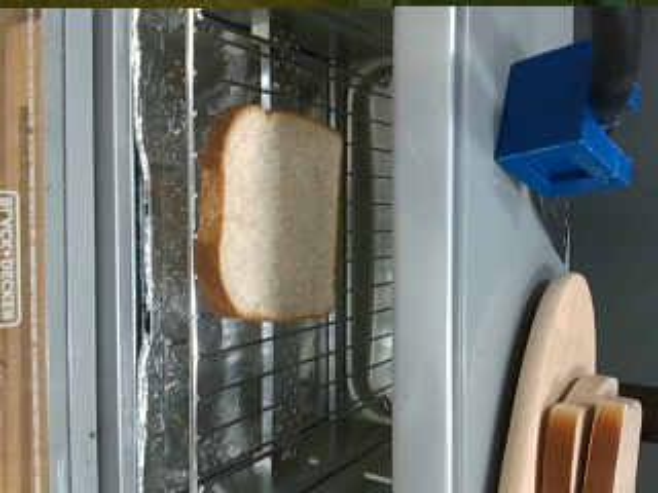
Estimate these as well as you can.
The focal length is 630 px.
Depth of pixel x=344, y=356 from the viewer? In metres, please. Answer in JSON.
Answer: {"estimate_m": 0.482}
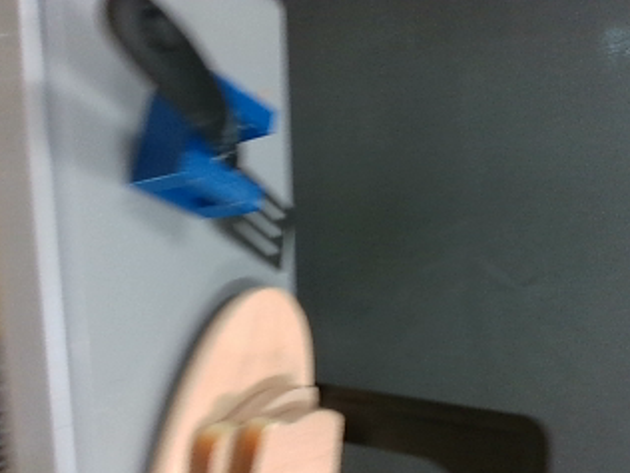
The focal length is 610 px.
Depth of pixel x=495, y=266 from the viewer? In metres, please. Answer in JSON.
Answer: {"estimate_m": 0.477}
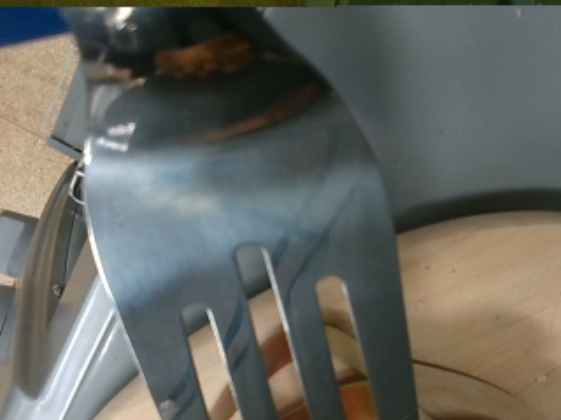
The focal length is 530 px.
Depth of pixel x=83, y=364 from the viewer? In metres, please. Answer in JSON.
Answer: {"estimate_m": 0.163}
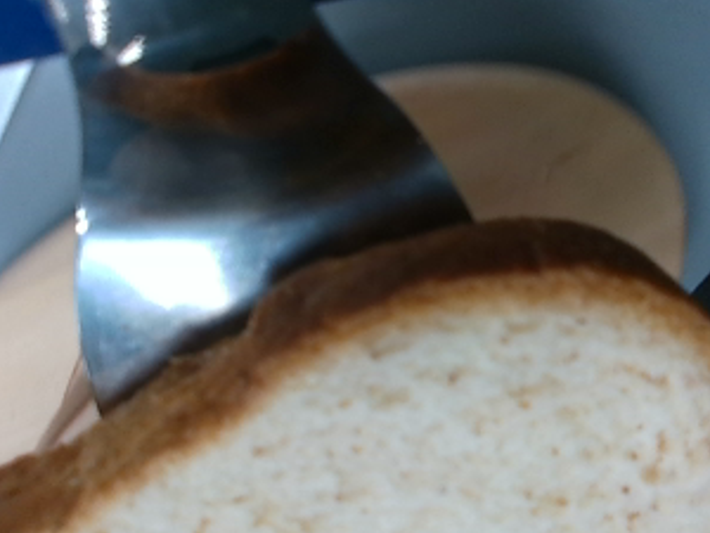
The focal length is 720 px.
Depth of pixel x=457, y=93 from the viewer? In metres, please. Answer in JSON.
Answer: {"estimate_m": 0.146}
